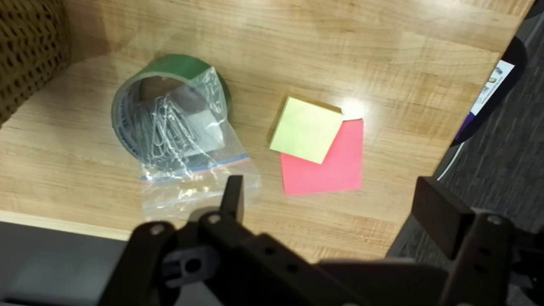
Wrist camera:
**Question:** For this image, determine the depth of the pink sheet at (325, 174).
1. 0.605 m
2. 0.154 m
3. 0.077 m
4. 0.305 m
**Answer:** 4.

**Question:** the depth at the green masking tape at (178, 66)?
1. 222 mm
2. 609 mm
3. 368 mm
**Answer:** 1.

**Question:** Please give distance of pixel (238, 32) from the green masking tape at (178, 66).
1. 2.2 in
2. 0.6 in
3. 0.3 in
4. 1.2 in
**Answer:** 1.

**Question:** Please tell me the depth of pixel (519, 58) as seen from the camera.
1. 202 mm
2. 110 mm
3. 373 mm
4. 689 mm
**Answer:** 4.

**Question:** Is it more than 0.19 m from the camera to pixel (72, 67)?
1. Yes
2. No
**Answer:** 1.

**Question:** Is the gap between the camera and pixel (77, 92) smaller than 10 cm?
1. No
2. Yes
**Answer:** 1.

